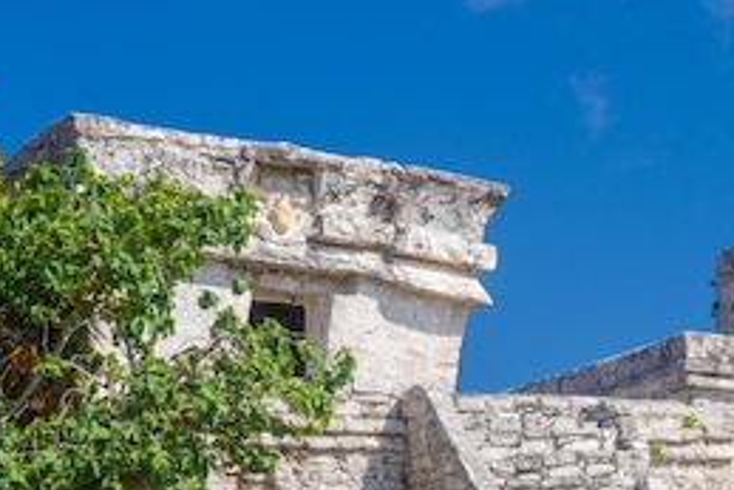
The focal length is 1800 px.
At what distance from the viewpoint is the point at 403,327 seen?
16.7 metres

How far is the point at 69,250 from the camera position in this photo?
1187cm

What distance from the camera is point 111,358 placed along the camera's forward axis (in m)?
12.1

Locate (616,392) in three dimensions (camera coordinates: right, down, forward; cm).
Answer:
(256, 151, 1832)

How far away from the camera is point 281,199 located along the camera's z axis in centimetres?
1611

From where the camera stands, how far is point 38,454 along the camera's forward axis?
11457 millimetres

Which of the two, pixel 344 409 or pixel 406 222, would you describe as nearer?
pixel 344 409

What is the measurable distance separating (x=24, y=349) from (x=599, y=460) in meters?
4.56

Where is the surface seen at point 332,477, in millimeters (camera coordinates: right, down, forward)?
(-262, 1784, 13820)

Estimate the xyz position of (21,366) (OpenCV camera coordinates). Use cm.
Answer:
(-238, 85, 1270)

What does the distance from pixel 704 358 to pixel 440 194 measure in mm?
3027

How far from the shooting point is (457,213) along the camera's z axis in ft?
55.6

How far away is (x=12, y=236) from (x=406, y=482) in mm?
3826

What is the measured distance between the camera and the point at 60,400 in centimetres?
1271

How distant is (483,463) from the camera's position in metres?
13.5

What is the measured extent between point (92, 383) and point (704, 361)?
277 inches

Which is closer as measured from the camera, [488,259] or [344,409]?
[344,409]

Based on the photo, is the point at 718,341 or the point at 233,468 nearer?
the point at 233,468

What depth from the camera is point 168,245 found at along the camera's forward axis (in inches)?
486

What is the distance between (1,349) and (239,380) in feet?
6.07

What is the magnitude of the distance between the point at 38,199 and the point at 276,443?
2638mm
